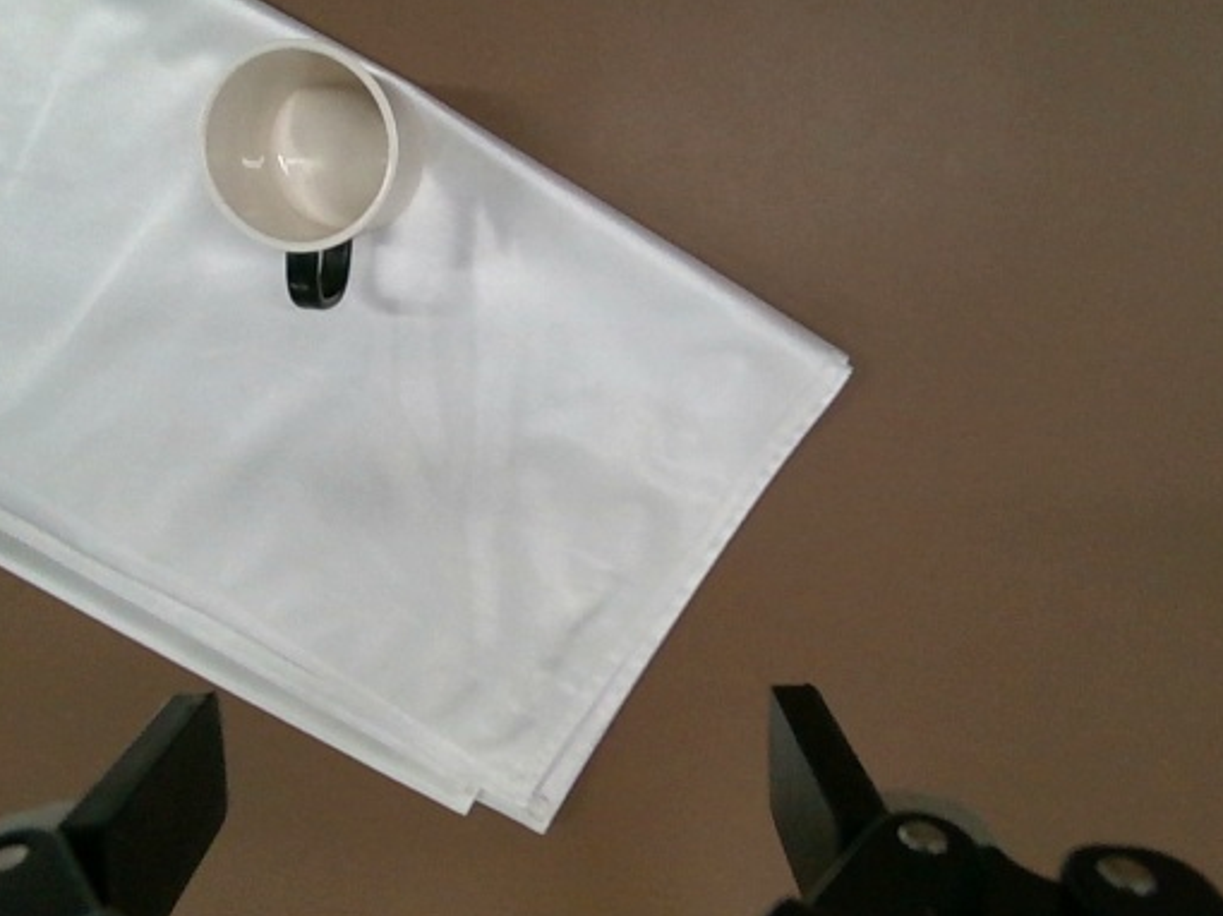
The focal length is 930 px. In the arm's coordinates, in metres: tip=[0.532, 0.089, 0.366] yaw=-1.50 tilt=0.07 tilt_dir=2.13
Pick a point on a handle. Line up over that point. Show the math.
Handle: at (317, 274)
Where the gripper would land: (574, 374)
Offset right in the image ≈ -0.129 m
Offset up in the image ≈ 0.058 m
Image right, in the arm's axes = (cos(yaw), sin(yaw)) = (cos(-1.50), sin(-1.50)) = (0.071, -0.997)
Image up, in the arm's axes = (-sin(yaw), cos(yaw)) = (0.997, 0.071)
Move = offset right · image right + offset up · image up = -0.129 · (0.071, -0.997) + 0.058 · (0.997, 0.071) = (0.049, 0.133) m
Goal = tip + move = (0.532, 0.089) + (0.049, 0.133) = (0.581, 0.222) m
Distance to move = √(0.049² + 0.133²) = 0.142 m
Lined up to begin with (within 0.02 m)? 0.142 ≥ 0.02, so no
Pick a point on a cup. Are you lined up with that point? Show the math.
Cup: at (305, 173)
Where the gripper would land: (574, 374)
Offset right in the image ≈ -0.148 m
Offset up in the image ≈ 0.112 m
Image right, in the arm's axes = (cos(yaw), sin(yaw)) = (cos(-1.50), sin(-1.50)) = (0.071, -0.997)
Image up, in the arm's axes = (-sin(yaw), cos(yaw)) = (0.997, 0.071)
Move = offset right · image right + offset up · image up = -0.148 · (0.071, -0.997) + 0.112 · (0.997, 0.071) = (0.101, 0.156) m
Goal = tip + move = (0.532, 0.089) + (0.101, 0.156) = (0.633, 0.245) m
Distance to move = √(0.101² + 0.156²) = 0.186 m
Lined up (within 0.02 m)? 0.186 ≥ 0.02, so no
